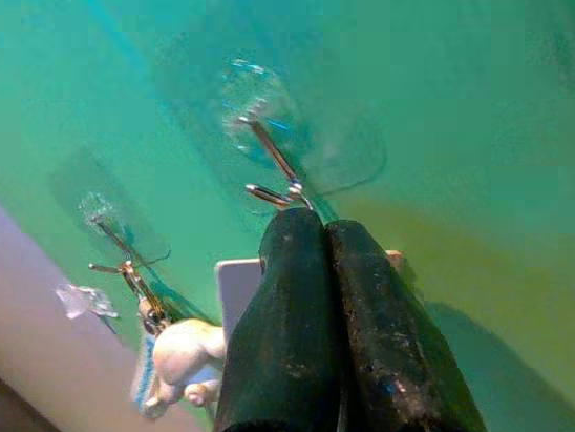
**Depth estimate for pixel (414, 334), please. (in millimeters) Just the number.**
62

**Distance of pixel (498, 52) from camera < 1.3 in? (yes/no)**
No.

